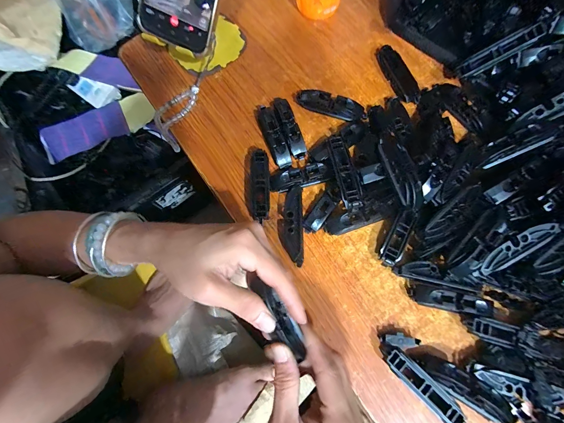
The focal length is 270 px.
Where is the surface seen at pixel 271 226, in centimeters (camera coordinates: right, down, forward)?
(-1.2, 1.6, 28.9)

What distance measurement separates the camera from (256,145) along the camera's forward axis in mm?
310

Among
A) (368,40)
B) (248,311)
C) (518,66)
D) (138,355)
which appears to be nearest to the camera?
(248,311)

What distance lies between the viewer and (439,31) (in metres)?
0.33

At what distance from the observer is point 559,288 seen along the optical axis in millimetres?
249

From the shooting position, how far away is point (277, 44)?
1.190ft

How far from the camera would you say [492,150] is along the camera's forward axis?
0.27 meters

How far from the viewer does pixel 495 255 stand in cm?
24.2

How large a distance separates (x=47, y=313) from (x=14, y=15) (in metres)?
0.95

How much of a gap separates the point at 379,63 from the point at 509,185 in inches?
7.93

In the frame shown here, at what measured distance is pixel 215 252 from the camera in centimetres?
18.8

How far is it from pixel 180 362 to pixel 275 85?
0.43 m

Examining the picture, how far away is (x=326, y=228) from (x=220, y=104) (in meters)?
0.20

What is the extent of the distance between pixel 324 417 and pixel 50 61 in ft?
3.13

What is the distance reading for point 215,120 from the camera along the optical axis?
32.7 cm

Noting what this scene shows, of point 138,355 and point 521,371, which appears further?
point 138,355

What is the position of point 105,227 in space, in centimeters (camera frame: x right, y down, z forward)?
(-15.2, 1.3, 23.5)

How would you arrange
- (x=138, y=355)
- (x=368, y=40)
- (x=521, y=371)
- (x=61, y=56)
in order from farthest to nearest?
(x=61, y=56)
(x=138, y=355)
(x=368, y=40)
(x=521, y=371)

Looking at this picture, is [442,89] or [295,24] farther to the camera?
[295,24]

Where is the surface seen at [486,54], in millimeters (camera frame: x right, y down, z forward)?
(221, -170, 294)

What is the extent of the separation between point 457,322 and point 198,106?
1.190 ft

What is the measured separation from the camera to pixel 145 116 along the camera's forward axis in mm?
688
